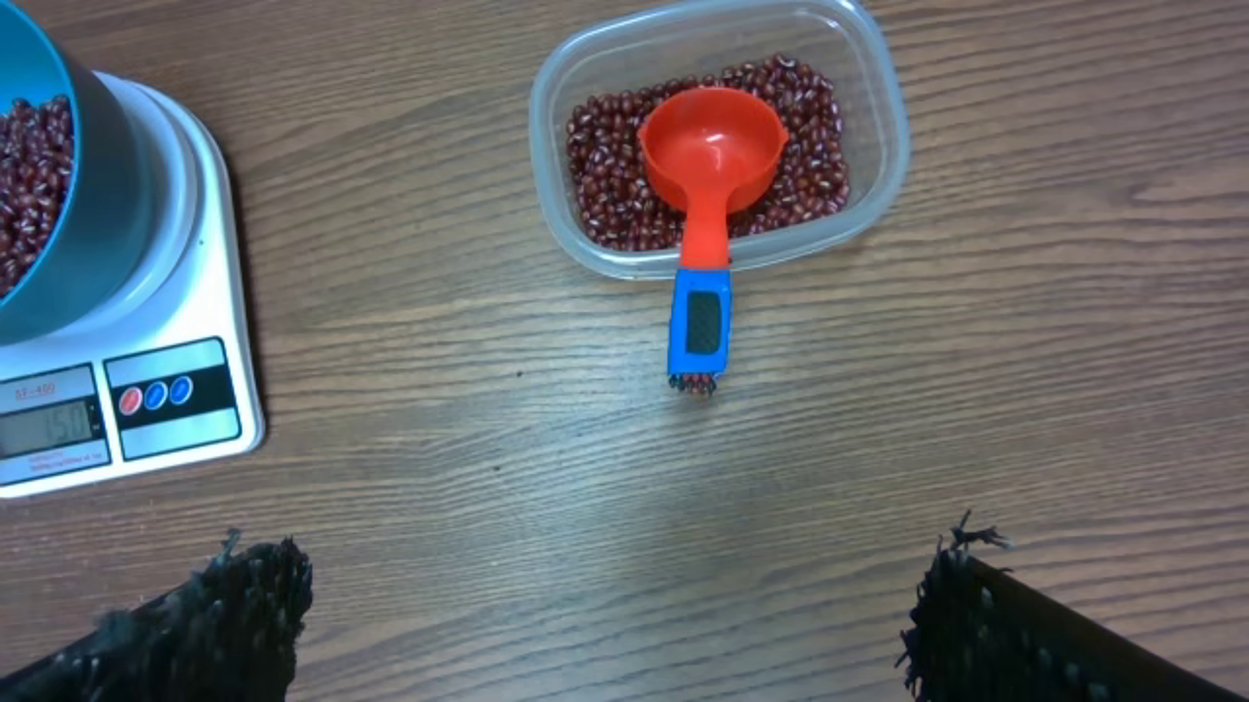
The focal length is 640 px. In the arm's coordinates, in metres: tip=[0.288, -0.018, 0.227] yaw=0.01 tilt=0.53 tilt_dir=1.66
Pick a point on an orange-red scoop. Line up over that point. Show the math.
Orange-red scoop: at (713, 145)
Spot straight below the gripper: (644, 462)
Gap right in the picture ~ 0.036 m
Gap up in the picture ~ 0.160 m
Picture right, in the arm's axes = (cos(yaw), sin(yaw)) = (cos(0.01), sin(0.01)) = (1.000, 0.010)
Picture up, in the arm's axes = (-sin(yaw), cos(yaw)) = (-0.010, 1.000)
Move = gap right * picture right + gap up * picture up = 0.036 * (1.000, 0.010) + 0.160 * (-0.010, 1.000) = (0.034, 0.160) m
Goal = tip + move = (0.288, -0.018) + (0.034, 0.160) = (0.322, 0.142) m
Length of the move = sqrt(0.034**2 + 0.160**2) = 0.164 m
Lined up before moving (within 0.02 m)? 0.164 >= 0.02, so no
